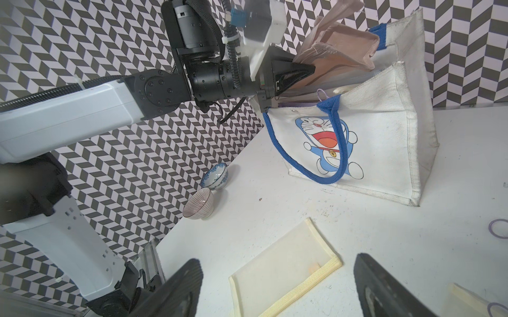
Input: Tell me the end-effector-frame translation to the canvas bag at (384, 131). Reply in plain English.
Output: The gripper-frame move from the fingertips to the canvas bag is 16.5 cm to the right, 1.4 cm up and 19.1 cm forward.
Input: how far till the fingertips are even with the pencil pouch
Reply in plain English.
Output: In the pointing direction, the distance still to close between the jaws and the pencil pouch is 24.2 cm.
Input: Is the pencil pouch on the left or right of the gripper as seen in the photo? Reply in plain English.
Output: From the hand's current position, the pencil pouch is to the right.
Input: The pencil pouch: how far above or below the gripper axis, as the wrist camera sees it? Reply in plain English.
Output: Looking through the wrist camera, the vertical separation between the gripper's forward line and the pencil pouch is 11.1 cm up.
